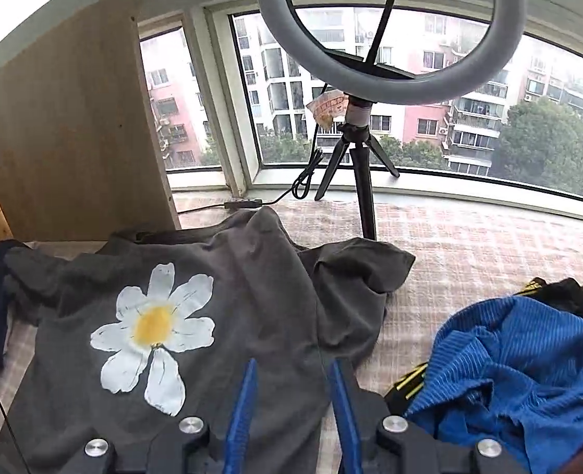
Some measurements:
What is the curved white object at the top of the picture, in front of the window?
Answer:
It looks like a ring light.
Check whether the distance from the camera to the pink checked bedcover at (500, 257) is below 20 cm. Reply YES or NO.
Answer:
NO
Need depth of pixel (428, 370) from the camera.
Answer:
about 27.6 cm
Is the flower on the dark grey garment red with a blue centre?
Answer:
No, the flower is white with a yellow centre.
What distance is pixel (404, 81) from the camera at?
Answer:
about 27.6 cm
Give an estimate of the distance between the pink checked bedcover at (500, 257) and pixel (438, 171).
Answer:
about 21.0 cm
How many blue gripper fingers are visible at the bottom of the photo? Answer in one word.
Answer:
Two
